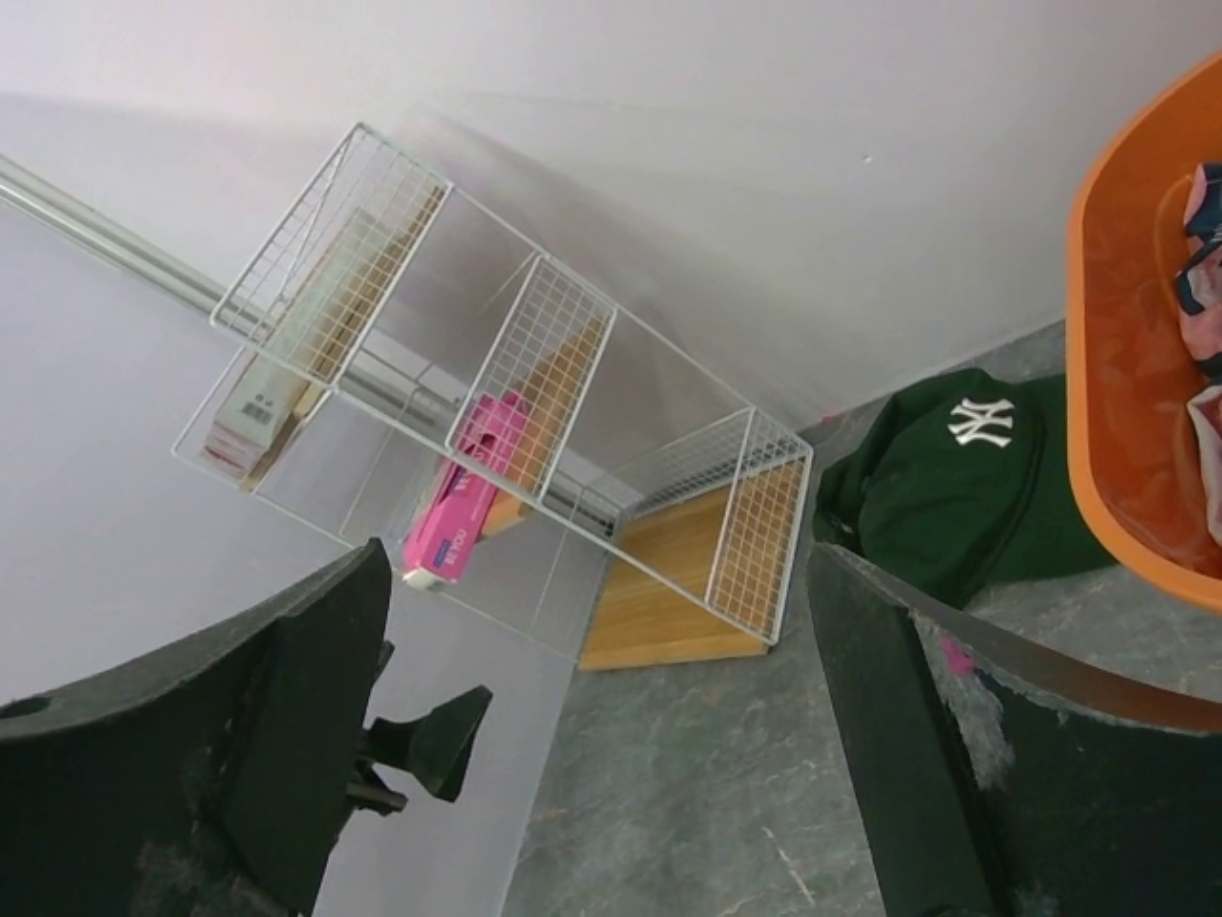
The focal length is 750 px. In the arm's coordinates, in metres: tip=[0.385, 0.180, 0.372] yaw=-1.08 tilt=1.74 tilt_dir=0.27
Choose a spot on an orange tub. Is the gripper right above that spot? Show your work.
Orange tub: pixel (1135, 472)
Spot straight below the gripper: right of the image
Gap right in the image ≈ 0.082 m (as if seen from straight overhead; perspective puts the point's pixel left of the landing spot)
Gap up in the image ≈ 0.137 m
Image right, in the arm's axes = (cos(yaw), sin(yaw)) = (cos(-1.08), sin(-1.08)) = (0.471, -0.882)
Image up, in the arm's axes = (-sin(yaw), cos(yaw)) = (0.882, 0.471)
Move = gap right × image right + gap up × image up = 0.082 × (0.471, -0.882) + 0.137 × (0.882, 0.471) = (0.159, -0.008) m
Goal = tip + move = (0.385, 0.180) + (0.159, -0.008) = (0.544, 0.172) m
Length of the move = √(0.159² + (-0.008)²) = 0.159 m
Lined up (within 0.02 m)? 0.159 ≥ 0.02, so no
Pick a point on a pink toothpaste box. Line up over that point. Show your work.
Pink toothpaste box: pixel (440, 545)
Spot straight below the gripper: right of the image
Gap right in the image ≈ -0.283 m
Gap up in the image ≈ 0.320 m
Image right, in the arm's axes = (cos(yaw), sin(yaw)) = (cos(-1.08), sin(-1.08)) = (0.471, -0.882)
Image up, in the arm's axes = (-sin(yaw), cos(yaw)) = (0.882, 0.471)
Move = gap right × image right + gap up × image up = -0.283 × (0.471, -0.882) + 0.320 × (0.882, 0.471) = (0.149, 0.400) m
Goal = tip + move = (0.385, 0.180) + (0.149, 0.400) = (0.534, 0.580) m
Length of the move = √(0.149² + 0.400²) = 0.427 m
Lined up before the move (within 0.02 m)? 0.427 ≥ 0.02, so no
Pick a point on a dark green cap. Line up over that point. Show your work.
Dark green cap: pixel (951, 495)
Spot straight below the gripper: right of the image
Gap right in the image ≈ 0.000 m
Gap up in the image ≈ 0.264 m
Image right, in the arm's axes = (cos(yaw), sin(yaw)) = (cos(-1.08), sin(-1.08)) = (0.471, -0.882)
Image up, in the arm's axes = (-sin(yaw), cos(yaw)) = (0.882, 0.471)
Move = gap right × image right + gap up × image up = 0.000 × (0.471, -0.882) + 0.264 × (0.882, 0.471) = (0.233, 0.124) m
Goal = tip + move = (0.385, 0.180) + (0.233, 0.124) = (0.618, 0.304) m
Length of the move = √(0.233² + 0.124²) = 0.264 m
Lined up before the move (within 0.02 m)? 0.264 ≥ 0.02, so no
